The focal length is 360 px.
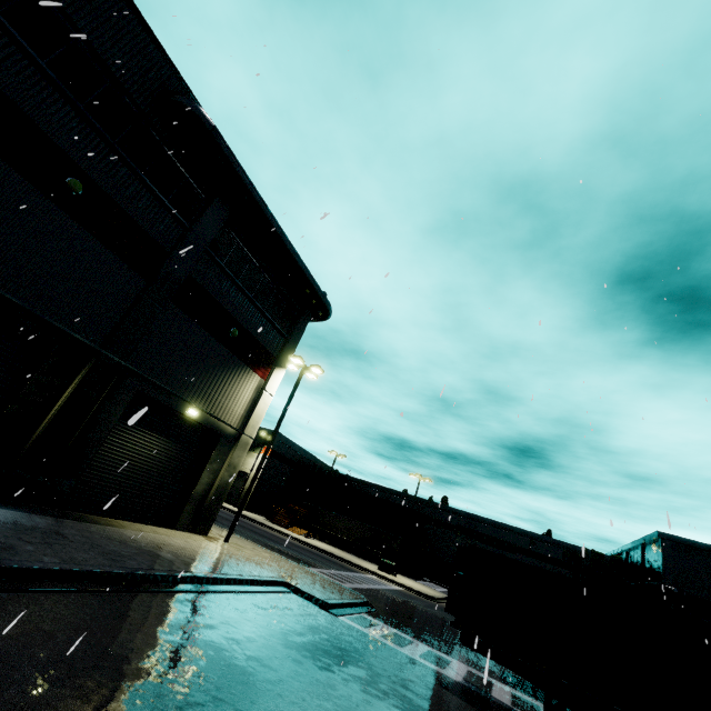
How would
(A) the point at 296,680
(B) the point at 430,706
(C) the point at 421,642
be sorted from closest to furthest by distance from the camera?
1. (A) the point at 296,680
2. (B) the point at 430,706
3. (C) the point at 421,642

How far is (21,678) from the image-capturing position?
4.28 meters

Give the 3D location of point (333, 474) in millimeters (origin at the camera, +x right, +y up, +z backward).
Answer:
(-4010, -22109, -65812)

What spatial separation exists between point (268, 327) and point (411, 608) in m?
18.6

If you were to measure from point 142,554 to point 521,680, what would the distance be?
1481 centimetres

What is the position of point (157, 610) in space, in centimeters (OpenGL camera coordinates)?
(-422, -542, -756)

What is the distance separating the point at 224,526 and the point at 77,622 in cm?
2189

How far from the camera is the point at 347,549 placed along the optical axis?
49.1 metres

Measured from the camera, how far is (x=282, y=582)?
13.6 meters

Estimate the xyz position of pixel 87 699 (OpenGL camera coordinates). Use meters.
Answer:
(-3.28, -4.20, -4.34)

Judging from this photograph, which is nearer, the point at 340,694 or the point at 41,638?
the point at 41,638

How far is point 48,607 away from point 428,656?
454 inches

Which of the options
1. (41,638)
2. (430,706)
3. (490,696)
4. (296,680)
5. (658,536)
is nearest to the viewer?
(41,638)

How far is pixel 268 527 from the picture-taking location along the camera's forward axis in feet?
122

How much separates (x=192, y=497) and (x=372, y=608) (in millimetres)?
9669

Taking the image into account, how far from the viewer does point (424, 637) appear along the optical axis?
14875mm

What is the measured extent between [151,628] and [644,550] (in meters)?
71.9

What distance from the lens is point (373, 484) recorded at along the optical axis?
64.2 meters

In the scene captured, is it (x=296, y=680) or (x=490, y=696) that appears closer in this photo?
(x=296, y=680)

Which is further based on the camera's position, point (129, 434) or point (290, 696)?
point (129, 434)

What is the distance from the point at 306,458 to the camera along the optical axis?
190 ft

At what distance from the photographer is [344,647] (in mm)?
9820

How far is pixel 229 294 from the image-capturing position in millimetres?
16797
